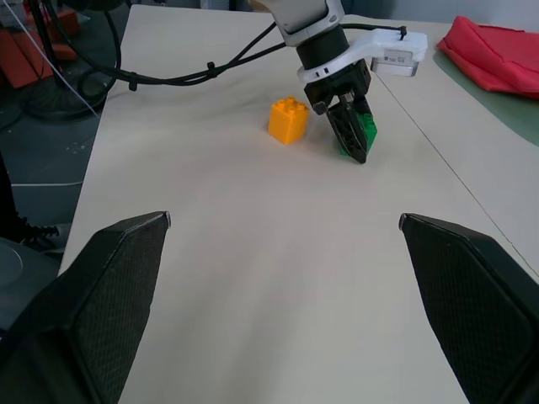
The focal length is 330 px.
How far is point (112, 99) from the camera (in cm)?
40.6
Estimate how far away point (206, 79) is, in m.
0.384
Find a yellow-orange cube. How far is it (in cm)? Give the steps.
Pixel: (289, 118)
Edge pixels: (284, 144), (292, 97)
Span in pixels = sqrt((292 - 284)**2 + (144 - 97)**2) = 48 px
Physical span ~ 5.1 cm
Depth = focal length * physical span / span in pixels = 330 * 5.1 / 48 = 35.1 cm
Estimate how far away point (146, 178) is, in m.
0.317
